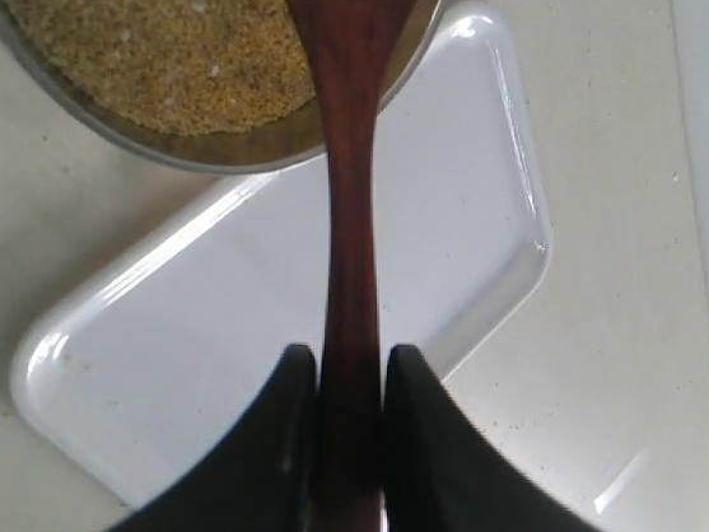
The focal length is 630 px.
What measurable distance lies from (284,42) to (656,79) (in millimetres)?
309

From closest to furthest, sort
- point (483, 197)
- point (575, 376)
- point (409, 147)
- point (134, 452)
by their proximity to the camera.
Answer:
point (134, 452) → point (409, 147) → point (483, 197) → point (575, 376)

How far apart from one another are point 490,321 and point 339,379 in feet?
0.985

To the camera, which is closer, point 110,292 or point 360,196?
point 360,196

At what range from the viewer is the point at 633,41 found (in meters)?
0.375

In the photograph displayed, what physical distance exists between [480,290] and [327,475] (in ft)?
0.956

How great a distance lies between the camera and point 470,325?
384 mm

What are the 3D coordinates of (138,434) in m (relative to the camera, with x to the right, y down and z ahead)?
(-0.092, 0.071, 0.274)

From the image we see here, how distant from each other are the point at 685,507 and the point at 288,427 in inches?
35.64

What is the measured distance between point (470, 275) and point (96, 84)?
25.2 cm

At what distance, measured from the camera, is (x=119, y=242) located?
0.763 feet

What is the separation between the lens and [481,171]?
336 mm

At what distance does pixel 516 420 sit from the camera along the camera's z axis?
472 mm

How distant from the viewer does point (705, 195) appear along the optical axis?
1.618 feet

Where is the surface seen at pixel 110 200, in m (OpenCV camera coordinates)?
(-0.087, -0.024, 0.224)

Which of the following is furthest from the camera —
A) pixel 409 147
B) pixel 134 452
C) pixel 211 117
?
pixel 409 147

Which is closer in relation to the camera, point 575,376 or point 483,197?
point 483,197

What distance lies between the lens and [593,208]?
0.423 meters

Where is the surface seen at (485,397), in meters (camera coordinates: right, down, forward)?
(0.089, 0.089, 0.434)

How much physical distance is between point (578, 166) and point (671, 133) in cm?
10.5

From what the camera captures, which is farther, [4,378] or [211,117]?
[4,378]

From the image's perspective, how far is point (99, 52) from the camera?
16.1cm

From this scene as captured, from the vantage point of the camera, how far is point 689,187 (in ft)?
1.623
